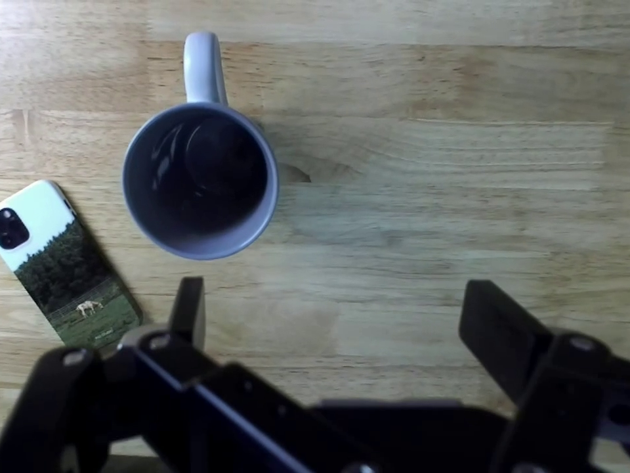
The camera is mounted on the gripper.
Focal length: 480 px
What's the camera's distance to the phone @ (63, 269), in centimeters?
40.3cm
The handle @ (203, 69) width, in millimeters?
21mm
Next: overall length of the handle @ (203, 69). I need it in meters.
0.038m
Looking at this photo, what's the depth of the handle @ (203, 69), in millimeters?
258mm
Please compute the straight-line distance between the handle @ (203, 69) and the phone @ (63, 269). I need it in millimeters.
226mm
